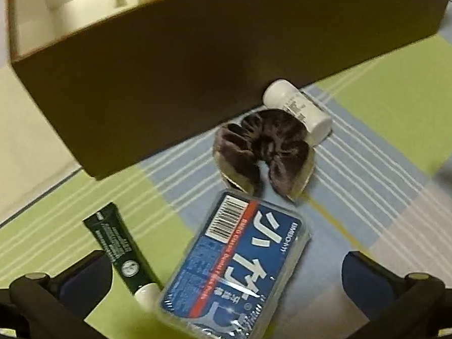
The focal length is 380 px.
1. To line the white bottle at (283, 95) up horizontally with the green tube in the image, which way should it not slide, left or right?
Right
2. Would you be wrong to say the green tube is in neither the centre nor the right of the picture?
No
